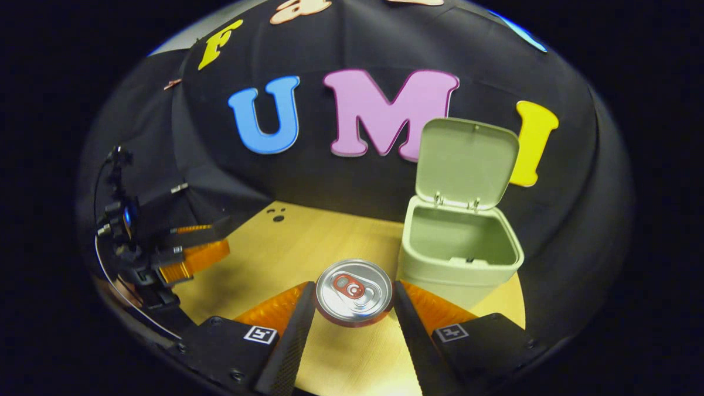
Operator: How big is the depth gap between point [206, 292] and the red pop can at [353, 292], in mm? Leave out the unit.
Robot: 277
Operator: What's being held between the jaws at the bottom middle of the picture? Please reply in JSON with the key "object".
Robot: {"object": "drink can"}
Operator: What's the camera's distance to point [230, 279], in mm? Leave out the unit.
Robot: 472
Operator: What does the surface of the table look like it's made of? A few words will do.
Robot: Light-coloured wood
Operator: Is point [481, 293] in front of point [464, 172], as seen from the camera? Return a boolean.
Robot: true
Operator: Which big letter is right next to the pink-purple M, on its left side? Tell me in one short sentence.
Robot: The blue letter U is next to the M on its left.
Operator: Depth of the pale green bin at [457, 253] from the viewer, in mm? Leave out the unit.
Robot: 433
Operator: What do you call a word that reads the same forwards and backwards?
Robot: A palindrome
